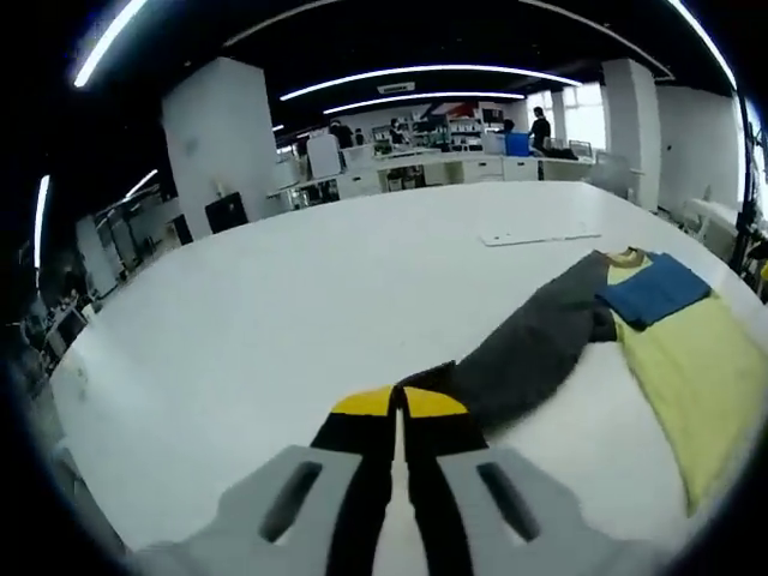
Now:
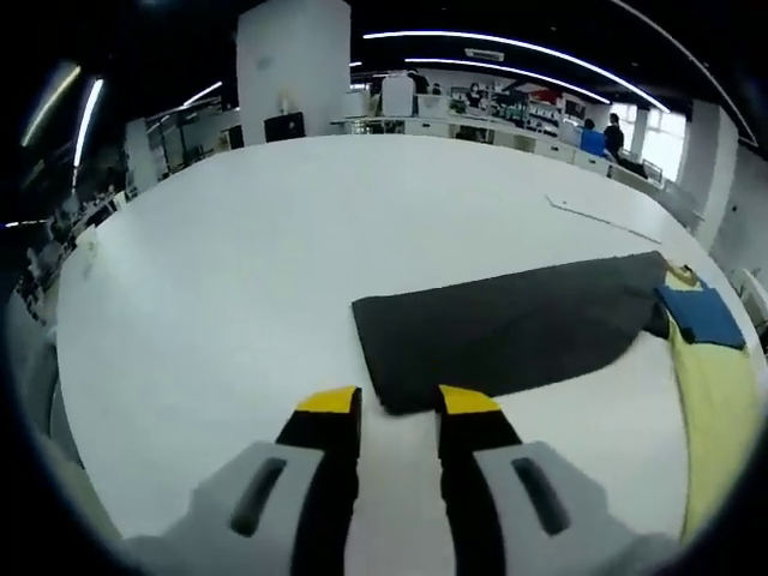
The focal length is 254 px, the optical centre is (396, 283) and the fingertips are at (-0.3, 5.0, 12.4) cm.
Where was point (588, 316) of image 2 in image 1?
[531, 354]
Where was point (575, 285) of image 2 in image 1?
[513, 330]
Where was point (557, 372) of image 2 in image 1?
[516, 409]
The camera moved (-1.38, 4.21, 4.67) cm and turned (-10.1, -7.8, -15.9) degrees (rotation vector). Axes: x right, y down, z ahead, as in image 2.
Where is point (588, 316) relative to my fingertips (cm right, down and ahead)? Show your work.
Match in image 1: (531, 354)
Lens distortion: too large to triangulate
Depth by eye ≈ 16.5 cm
Right of the camera ≈ 16.0 cm
Down from the camera ≈ 2.7 cm
Offset = (right, down, depth) - fingertips = (16.0, 2.7, 16.5) - (-0.3, 5.0, 12.4) = (16.3, -2.3, 4.1) cm
Between the fingers? no
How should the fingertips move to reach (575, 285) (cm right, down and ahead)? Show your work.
Match in image 1: (513, 330)
Lens distortion: too large to triangulate
Depth by eye ≈ 19.5 cm
Right of the camera ≈ 16.8 cm
Down from the camera ≈ 0.2 cm
Offset = (right, down, depth) - fingertips = (16.8, 0.2, 19.5) - (-0.3, 5.0, 12.4) = (17.1, -4.8, 7.1) cm
Between the fingers? no
